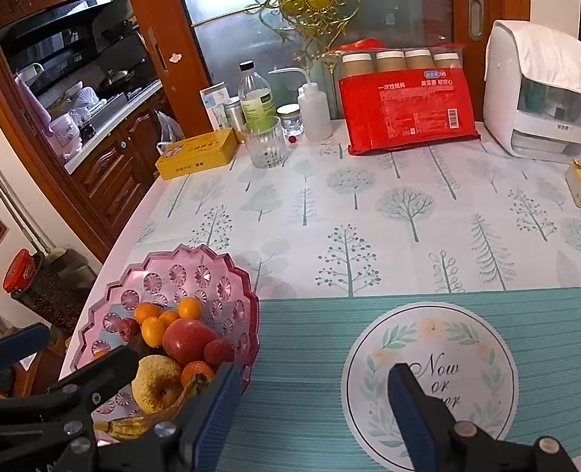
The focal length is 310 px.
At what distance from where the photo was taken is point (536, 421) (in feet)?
0.66

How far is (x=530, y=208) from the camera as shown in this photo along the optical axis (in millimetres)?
406

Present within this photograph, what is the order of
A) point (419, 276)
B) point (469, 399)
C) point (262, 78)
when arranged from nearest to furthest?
point (469, 399)
point (419, 276)
point (262, 78)

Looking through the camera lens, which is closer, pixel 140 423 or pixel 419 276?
pixel 140 423

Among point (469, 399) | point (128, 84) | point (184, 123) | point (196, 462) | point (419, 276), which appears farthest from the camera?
point (128, 84)

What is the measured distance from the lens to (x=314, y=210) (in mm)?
492

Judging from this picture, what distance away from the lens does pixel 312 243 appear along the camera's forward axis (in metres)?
0.44

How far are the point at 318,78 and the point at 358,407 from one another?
69.3 cm

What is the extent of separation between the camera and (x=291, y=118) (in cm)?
66.5

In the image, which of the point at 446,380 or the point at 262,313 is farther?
the point at 262,313

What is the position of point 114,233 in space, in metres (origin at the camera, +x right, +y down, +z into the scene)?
(-0.858, -0.045, 1.315)

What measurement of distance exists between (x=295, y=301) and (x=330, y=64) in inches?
22.63

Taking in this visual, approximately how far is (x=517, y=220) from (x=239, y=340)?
453mm

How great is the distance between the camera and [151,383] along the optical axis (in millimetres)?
256

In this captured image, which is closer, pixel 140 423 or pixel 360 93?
pixel 140 423

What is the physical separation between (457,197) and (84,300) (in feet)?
5.27

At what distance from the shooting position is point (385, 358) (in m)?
0.30

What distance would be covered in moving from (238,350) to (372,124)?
453 millimetres

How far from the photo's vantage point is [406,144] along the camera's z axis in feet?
1.83

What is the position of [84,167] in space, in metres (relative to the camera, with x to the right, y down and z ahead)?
(-0.977, -0.371, 1.195)

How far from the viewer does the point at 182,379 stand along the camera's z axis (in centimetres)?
27.2

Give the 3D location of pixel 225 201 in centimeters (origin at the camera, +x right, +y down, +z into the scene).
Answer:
(-12.3, -6.8, 56.6)

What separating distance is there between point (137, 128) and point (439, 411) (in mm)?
1917
